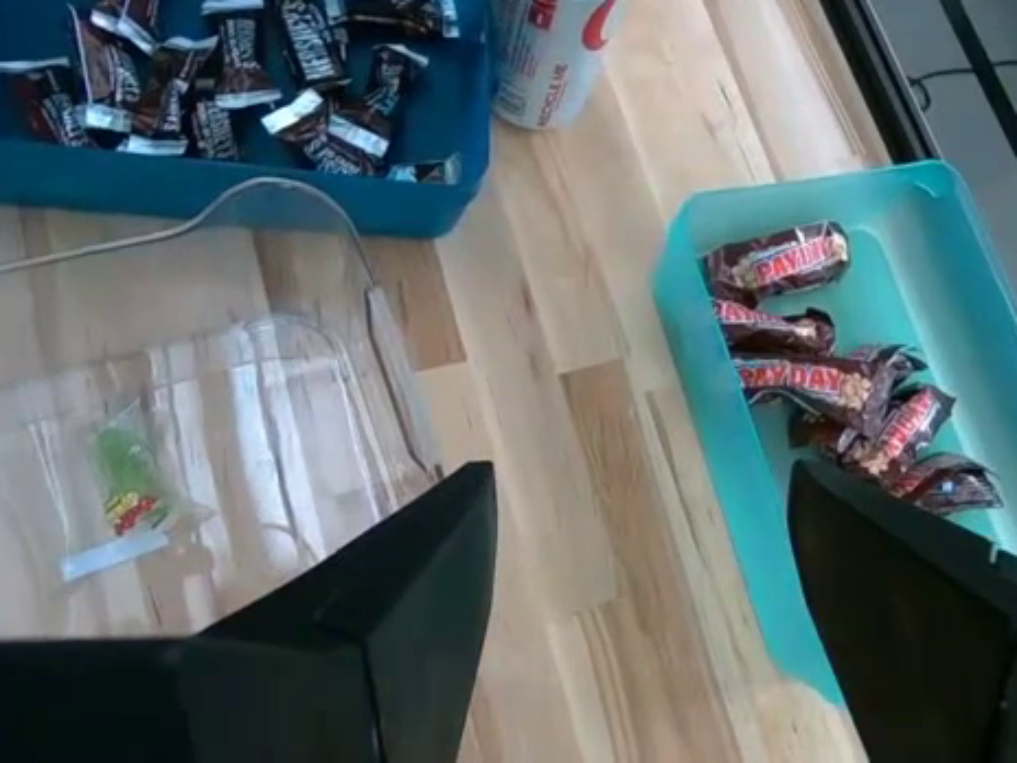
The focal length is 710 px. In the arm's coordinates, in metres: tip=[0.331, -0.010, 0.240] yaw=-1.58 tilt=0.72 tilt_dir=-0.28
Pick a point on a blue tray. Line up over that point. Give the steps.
Blue tray: pixel (919, 294)
Spot straight below the gripper: (491, 571)
Error right in the picture ≈ 0.257 m
Error up in the picture ≈ 0.167 m
Picture right, in the arm's axes = (cos(yaw), sin(yaw)) = (cos(-1.58), sin(-1.58)) = (-0.009, -1.000)
Picture up, in the arm's axes = (-sin(yaw), cos(yaw)) = (1.000, -0.009)
Move = error right · picture right + error up · picture up = 0.257 · (-0.009, -1.000) + 0.167 · (1.000, -0.009) = (0.165, -0.259) m
New position = tip + move = (0.331, -0.010) + (0.165, -0.259) = (0.496, -0.269) m
Length of the move = √(0.165² + (-0.259)²) = 0.307 m
Lined up already (within 0.02 m)? 0.307 ≥ 0.02, so no
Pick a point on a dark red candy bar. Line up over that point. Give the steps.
Dark red candy bar: pixel (783, 262)
Spot straight below the gripper: (491, 571)
Error right in the picture ≈ 0.153 m
Error up in the picture ≈ 0.167 m
Picture right, in the arm's axes = (cos(yaw), sin(yaw)) = (cos(-1.58), sin(-1.58)) = (-0.009, -1.000)
Picture up, in the arm's axes = (-sin(yaw), cos(yaw)) = (1.000, -0.009)
Move = error right · picture right + error up · picture up = 0.153 · (-0.009, -1.000) + 0.167 · (1.000, -0.009) = (0.166, -0.155) m
New position = tip + move = (0.331, -0.010) + (0.166, -0.155) = (0.497, -0.165) m
Length of the move = √(0.166² + (-0.155)²) = 0.227 m
Lined up already (within 0.02 m)? 0.227 ≥ 0.02, so no
